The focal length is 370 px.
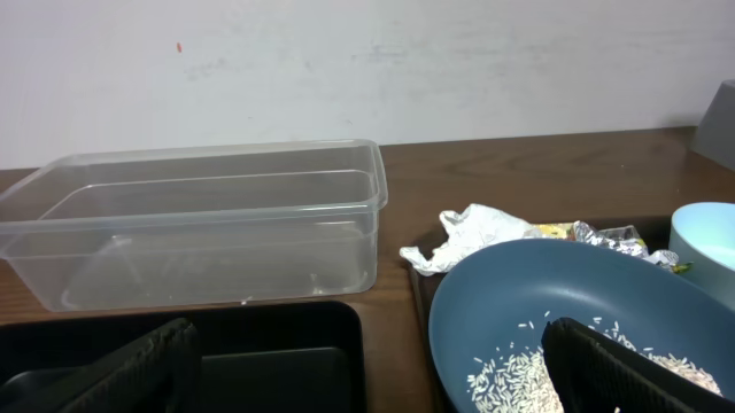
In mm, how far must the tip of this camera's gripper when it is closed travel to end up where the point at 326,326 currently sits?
189

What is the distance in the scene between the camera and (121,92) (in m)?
0.552

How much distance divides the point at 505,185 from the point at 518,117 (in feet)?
0.603

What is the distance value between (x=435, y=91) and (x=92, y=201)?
47.7 centimetres

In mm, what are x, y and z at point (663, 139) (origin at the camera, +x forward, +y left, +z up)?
(605, -479, 112)

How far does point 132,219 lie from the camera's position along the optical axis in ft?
0.892

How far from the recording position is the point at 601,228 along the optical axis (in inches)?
15.89

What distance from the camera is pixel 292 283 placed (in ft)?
1.069

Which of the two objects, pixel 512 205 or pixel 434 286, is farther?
pixel 512 205

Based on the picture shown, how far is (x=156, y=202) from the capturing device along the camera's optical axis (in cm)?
41.2

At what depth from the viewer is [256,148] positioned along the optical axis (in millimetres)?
397

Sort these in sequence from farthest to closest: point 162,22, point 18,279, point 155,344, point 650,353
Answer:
point 162,22 → point 18,279 → point 650,353 → point 155,344

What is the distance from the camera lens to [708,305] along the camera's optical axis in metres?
0.249

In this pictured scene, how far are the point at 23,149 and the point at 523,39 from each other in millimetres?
796

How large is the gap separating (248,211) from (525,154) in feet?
1.491

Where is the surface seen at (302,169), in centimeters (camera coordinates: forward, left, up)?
(40.0, 7.3, 4.1)

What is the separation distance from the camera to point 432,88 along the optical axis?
0.583 meters

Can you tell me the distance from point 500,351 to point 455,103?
0.428 meters

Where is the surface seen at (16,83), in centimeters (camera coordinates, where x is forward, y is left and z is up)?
(53.4, 51.2, 18.0)

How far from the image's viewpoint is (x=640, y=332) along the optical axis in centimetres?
27.4

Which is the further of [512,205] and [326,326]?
[512,205]

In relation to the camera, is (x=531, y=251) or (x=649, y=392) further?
(x=531, y=251)

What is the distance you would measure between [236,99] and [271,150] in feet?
0.761

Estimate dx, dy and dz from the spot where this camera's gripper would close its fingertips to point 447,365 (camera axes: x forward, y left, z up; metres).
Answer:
(0.148, -0.051, -0.070)

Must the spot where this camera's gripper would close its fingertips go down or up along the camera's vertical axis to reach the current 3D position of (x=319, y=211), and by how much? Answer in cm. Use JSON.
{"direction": "up", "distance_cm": 3.1}

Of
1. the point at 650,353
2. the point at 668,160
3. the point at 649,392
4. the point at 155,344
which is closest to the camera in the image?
the point at 649,392

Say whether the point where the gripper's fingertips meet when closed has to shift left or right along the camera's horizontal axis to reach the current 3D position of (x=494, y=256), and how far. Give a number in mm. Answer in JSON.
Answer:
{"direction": "right", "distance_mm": 102}
